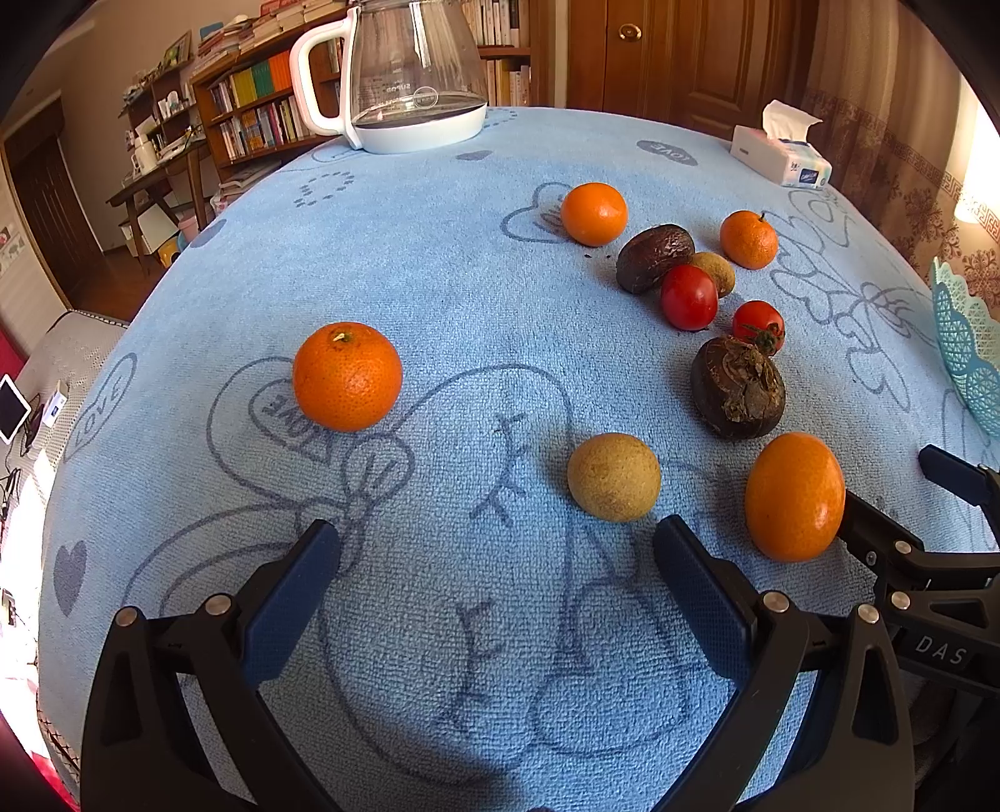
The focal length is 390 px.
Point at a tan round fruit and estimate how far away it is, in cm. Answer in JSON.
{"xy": [612, 472], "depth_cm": 10.1}
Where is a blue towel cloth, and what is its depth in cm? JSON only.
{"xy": [498, 649], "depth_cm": 8.9}
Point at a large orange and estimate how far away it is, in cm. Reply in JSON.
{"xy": [345, 370], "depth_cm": 11.4}
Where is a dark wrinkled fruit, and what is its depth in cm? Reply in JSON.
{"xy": [737, 387], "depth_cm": 11.8}
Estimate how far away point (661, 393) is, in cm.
14.1
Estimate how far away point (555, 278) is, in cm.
18.0
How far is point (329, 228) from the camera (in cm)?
21.4
